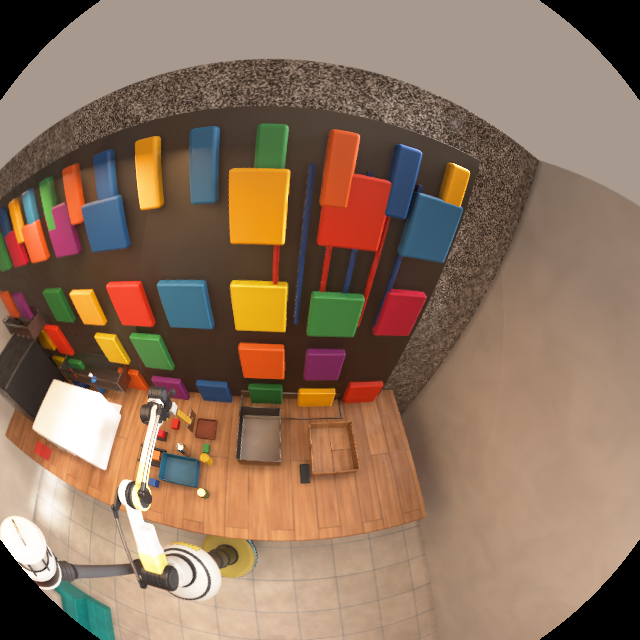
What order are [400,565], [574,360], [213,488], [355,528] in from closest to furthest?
[574,360] → [355,528] → [213,488] → [400,565]

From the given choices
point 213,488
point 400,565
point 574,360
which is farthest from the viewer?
point 400,565

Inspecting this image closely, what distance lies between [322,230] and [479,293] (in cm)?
117.8

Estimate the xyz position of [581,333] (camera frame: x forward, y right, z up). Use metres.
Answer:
(0.595, 1.227, -0.063)

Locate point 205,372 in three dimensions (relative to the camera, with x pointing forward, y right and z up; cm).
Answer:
(134.4, -73.0, -33.5)

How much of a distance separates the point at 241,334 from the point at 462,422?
1.656m

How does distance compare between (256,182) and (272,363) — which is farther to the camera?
(272,363)

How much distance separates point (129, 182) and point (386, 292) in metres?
1.202

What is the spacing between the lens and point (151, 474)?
0.965 meters

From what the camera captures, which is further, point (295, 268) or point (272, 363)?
point (272, 363)

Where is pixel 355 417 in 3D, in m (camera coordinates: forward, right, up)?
(1.545, 0.251, -0.690)

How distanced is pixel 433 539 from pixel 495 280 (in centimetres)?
228.6

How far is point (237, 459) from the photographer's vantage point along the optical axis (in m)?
1.096

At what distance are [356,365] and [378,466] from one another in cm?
69.6

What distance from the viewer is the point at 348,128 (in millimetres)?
590

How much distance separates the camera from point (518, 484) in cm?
76.6

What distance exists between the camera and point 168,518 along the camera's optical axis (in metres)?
0.793

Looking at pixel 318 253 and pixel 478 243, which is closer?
pixel 318 253

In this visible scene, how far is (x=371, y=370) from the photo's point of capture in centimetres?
146.2

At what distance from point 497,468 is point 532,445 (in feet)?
1.071

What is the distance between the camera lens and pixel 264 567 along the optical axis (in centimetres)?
116.6

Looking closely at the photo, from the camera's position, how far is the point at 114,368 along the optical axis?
1.269 meters

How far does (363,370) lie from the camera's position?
4.766ft
